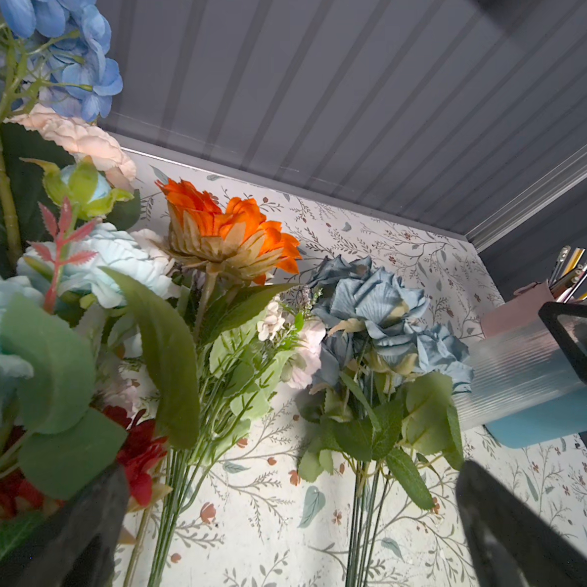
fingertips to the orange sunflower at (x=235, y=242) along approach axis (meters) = 0.122
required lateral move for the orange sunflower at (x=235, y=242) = left
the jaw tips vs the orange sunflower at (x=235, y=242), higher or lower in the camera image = lower
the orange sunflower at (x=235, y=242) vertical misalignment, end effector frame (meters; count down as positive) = -0.024
